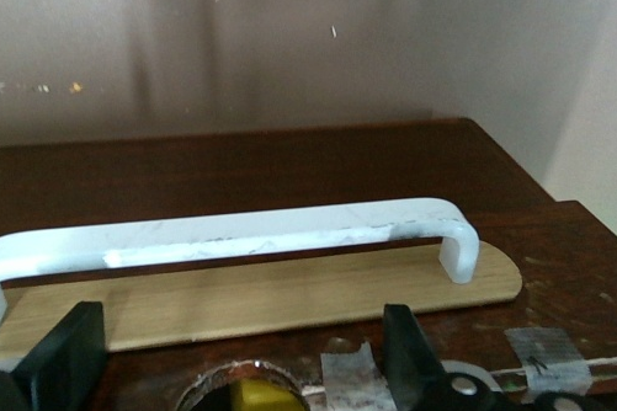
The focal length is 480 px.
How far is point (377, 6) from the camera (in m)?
0.276
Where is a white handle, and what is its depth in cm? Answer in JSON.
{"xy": [41, 252], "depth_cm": 14.4}
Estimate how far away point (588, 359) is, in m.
0.155
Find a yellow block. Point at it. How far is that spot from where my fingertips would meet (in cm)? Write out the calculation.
Where the fingertips would meet: at (243, 316), depth: about 16.4 cm
Yellow block: at (260, 401), depth: about 14.4 cm
Ahead = object depth - fingertip depth = 14.4 - 16.4 = -2.0 cm
Right of the fingertips: about 0.6 cm
Down from the fingertips: about 1.9 cm
Total distance = sqrt(ahead^2 + right^2 + down^2) = sqrt((-2.0)^2 + 0.6^2 + 1.9^2) = 2.8 cm
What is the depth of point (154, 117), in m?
0.289
